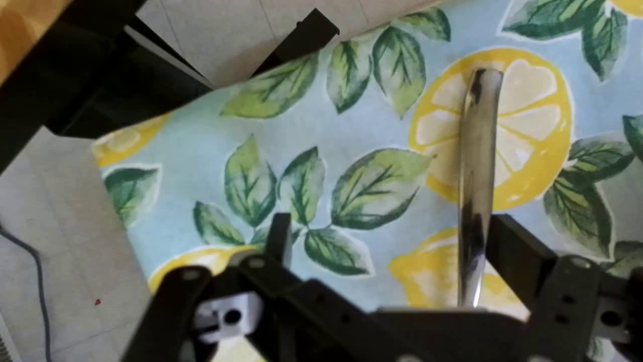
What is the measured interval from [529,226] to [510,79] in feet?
0.233

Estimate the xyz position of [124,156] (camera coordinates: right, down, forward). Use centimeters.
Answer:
(-9.6, -1.2, 17.9)

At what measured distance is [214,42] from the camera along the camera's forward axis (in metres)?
0.918

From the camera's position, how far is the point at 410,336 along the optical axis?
0.080m

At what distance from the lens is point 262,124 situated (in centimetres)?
17.7

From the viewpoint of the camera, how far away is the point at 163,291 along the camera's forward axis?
0.100 metres

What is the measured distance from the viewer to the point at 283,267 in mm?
114

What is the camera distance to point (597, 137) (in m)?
0.175

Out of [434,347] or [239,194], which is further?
[239,194]

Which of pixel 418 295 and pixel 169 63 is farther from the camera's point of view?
pixel 169 63

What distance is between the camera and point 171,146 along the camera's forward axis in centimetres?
17.8

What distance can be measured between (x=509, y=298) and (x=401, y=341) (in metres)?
0.134

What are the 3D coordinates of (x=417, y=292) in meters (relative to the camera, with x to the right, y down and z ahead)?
(0.047, 0.055, 0.182)

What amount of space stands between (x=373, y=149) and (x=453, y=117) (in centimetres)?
4.1

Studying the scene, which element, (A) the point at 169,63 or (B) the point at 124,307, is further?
(B) the point at 124,307

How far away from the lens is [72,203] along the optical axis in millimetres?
953

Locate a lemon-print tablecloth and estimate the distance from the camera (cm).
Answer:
(311, 125), 17.6 cm

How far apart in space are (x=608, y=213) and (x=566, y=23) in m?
0.092
